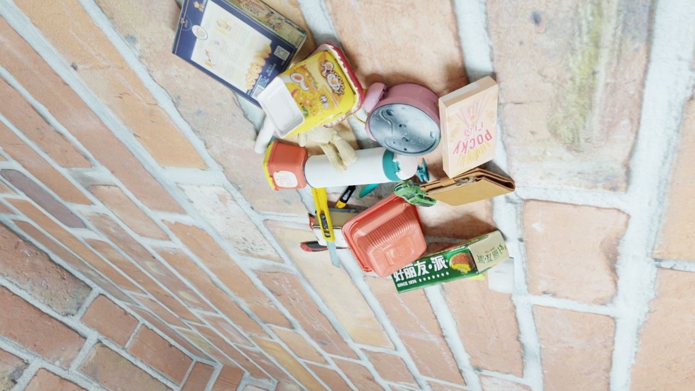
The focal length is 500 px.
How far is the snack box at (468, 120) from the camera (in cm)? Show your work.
Opposite edges: (489, 76), (449, 177)
Actual size parallel to the image plane ~ 16.5 cm
Size in pixels = sqrt((489 - 449)**2 + (177 - 76)**2) = 109 px
Depth = focal length * actual size / size in pixels = 500 * 16.5 / 109 = 75.7 cm
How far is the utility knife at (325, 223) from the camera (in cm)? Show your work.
Opposite edges: (318, 188), (334, 265)
Actual size parallel to the image plane ~ 17.0 cm
Size in pixels = sqrt((334 - 318)**2 + (265 - 188)**2) = 79 px
Depth = focal length * actual size / size in pixels = 500 * 17.0 / 79 = 107.6 cm
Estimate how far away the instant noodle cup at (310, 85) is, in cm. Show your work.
Opposite edges: (268, 118), (352, 70)
Actual size parallel to the image plane ~ 14.7 cm
Size in pixels = sqrt((352 - 268)**2 + (118 - 70)**2) = 97 px
Depth = focal length * actual size / size in pixels = 500 * 14.7 / 97 = 75.8 cm
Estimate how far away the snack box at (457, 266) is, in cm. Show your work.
Opposite edges: (394, 283), (506, 246)
Actual size parallel to the image plane ~ 24.6 cm
Size in pixels = sqrt((506 - 394)**2 + (283 - 246)**2) = 118 px
Depth = focal length * actual size / size in pixels = 500 * 24.6 / 118 = 104.2 cm
